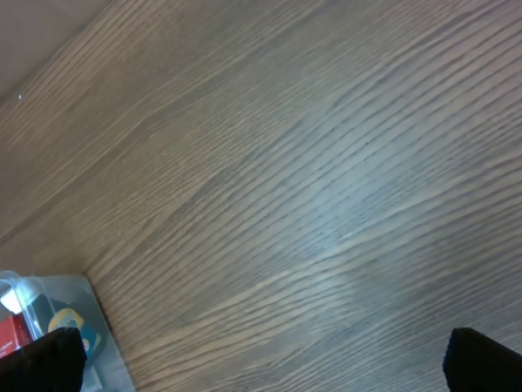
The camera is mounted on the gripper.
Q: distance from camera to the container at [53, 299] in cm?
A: 39.1
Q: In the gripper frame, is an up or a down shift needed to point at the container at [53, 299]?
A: down
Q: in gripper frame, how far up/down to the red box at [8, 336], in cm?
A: down: 20.9
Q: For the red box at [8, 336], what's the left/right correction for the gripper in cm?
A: left: 26.0
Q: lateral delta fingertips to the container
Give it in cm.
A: left: 21.5
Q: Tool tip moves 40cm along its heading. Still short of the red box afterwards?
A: no
